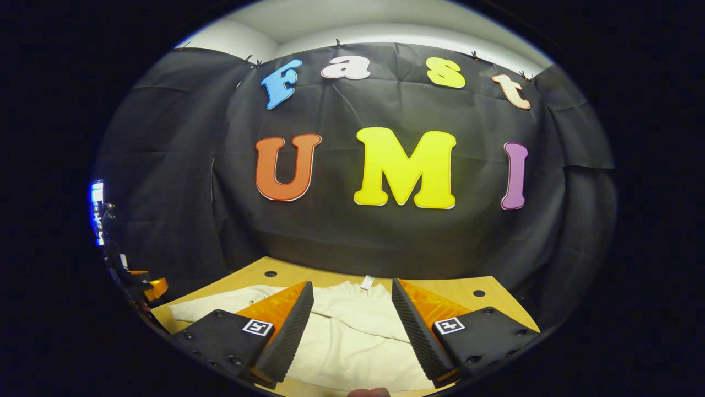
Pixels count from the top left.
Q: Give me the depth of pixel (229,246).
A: 69.7 cm.
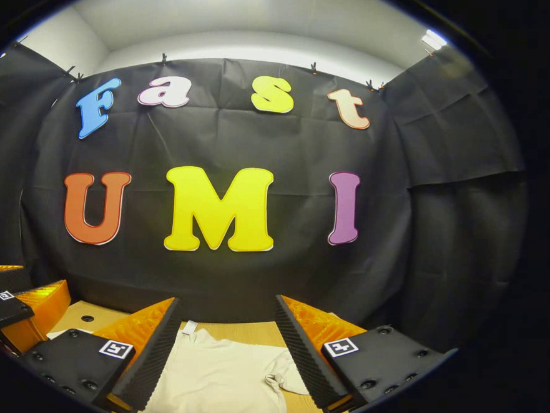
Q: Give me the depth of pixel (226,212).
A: 64.4 cm.
